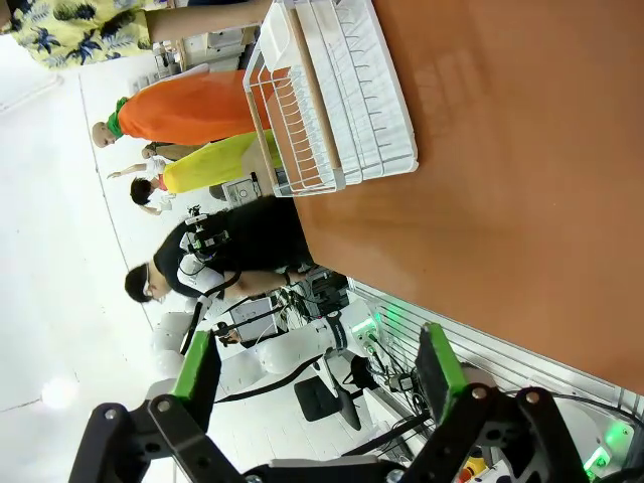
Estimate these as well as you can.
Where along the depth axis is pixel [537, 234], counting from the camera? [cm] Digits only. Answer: 36.9
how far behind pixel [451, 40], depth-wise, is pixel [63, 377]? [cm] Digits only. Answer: 409.3
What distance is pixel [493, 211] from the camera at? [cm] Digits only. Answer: 43.1
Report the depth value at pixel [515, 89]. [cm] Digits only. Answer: 32.9
